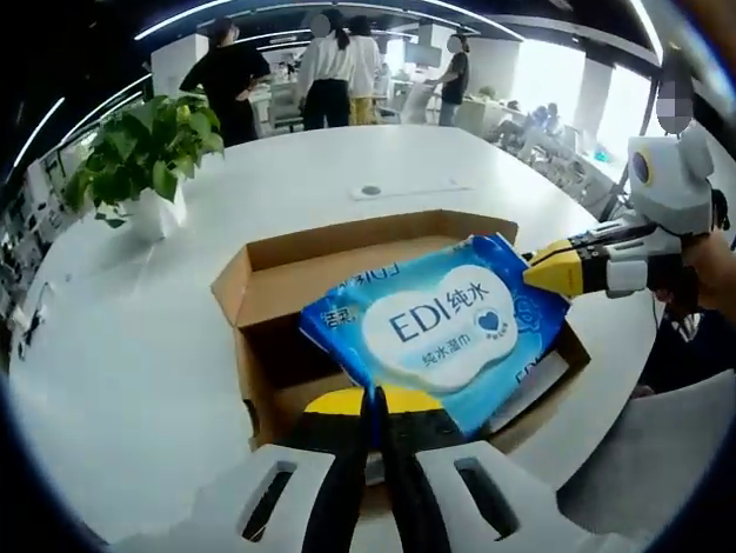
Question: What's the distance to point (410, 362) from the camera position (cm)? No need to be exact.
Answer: 12cm

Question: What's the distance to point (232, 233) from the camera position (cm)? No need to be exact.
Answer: 40cm

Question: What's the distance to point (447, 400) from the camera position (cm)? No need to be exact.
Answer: 11cm

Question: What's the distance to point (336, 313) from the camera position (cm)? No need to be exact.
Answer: 14cm

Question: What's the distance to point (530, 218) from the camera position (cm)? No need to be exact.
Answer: 47cm

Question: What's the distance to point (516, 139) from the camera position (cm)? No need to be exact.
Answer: 300cm

